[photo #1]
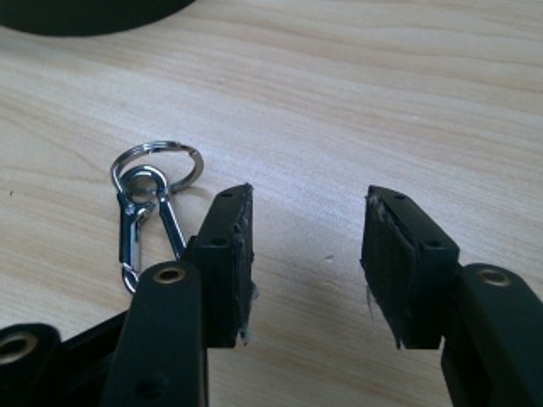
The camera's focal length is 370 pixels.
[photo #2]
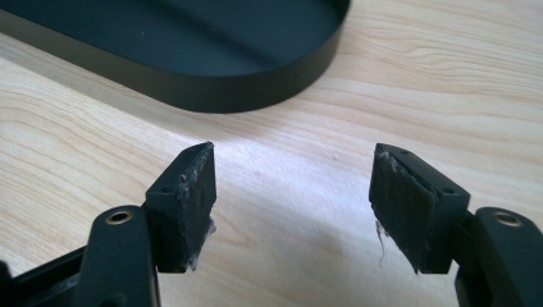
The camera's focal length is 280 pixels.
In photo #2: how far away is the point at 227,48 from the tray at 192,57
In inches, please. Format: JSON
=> {"value_in": 0.9}
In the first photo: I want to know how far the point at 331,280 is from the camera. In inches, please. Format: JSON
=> {"value_in": 5.0}
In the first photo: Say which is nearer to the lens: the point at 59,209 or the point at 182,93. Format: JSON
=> {"value": "point at 59,209"}
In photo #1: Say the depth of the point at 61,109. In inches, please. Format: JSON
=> {"value_in": 5.8}
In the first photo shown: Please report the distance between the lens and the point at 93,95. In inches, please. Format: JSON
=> {"value_in": 5.9}
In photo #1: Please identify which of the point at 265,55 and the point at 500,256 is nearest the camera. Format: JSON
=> {"value": "point at 500,256"}
